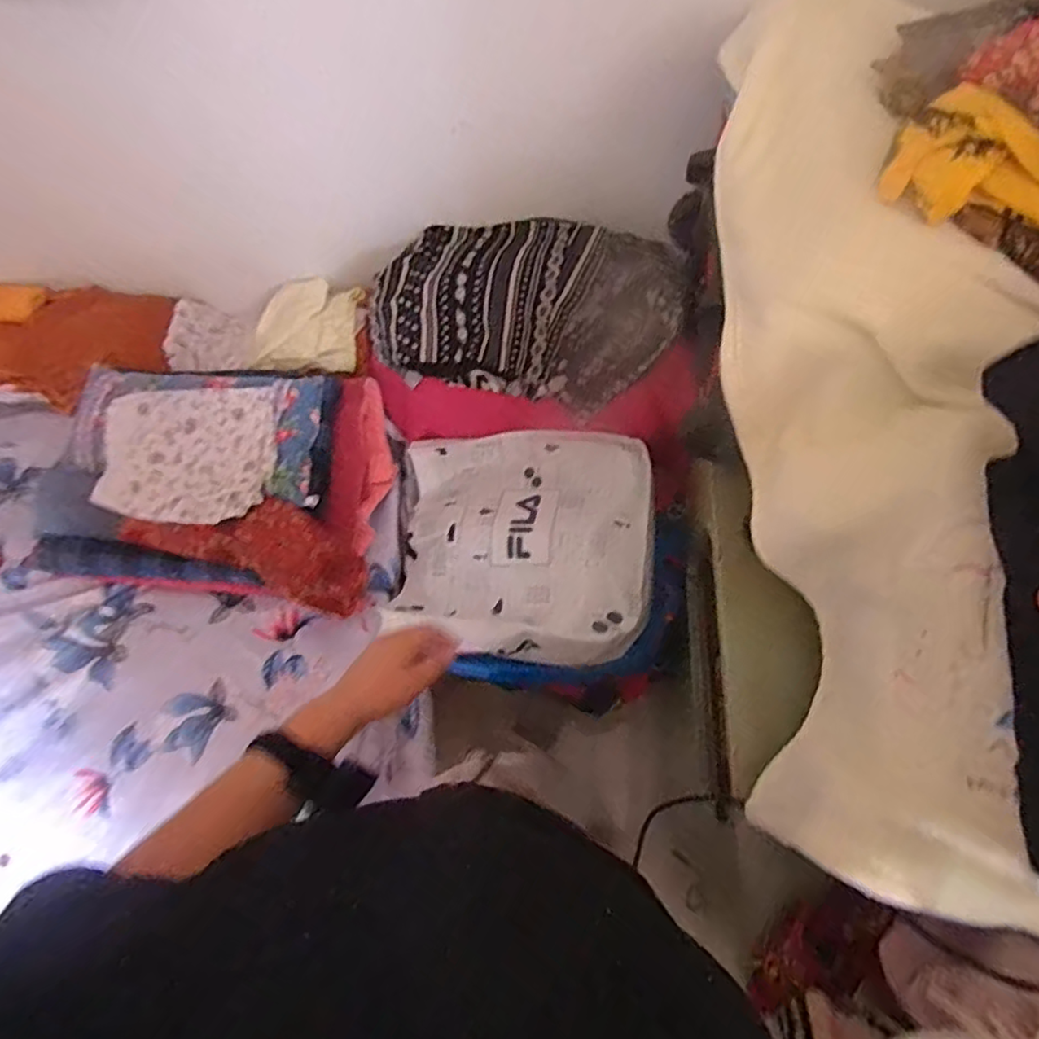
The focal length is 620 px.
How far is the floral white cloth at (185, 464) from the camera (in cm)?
93.0
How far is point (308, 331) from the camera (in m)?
1.048
